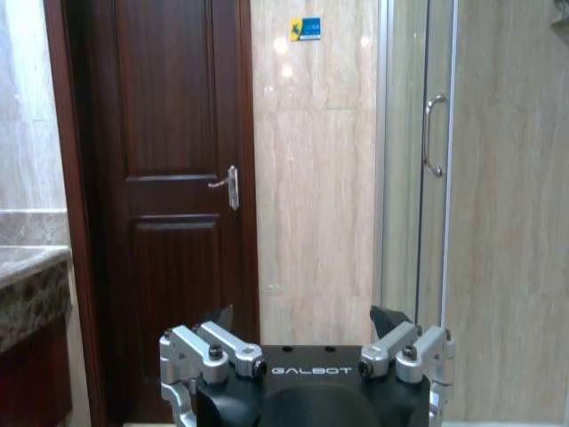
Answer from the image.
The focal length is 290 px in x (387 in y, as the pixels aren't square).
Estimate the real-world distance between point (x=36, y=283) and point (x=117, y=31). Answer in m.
0.84
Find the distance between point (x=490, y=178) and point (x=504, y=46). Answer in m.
0.39
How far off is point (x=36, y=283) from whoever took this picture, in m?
1.11
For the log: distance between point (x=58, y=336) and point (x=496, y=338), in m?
1.95
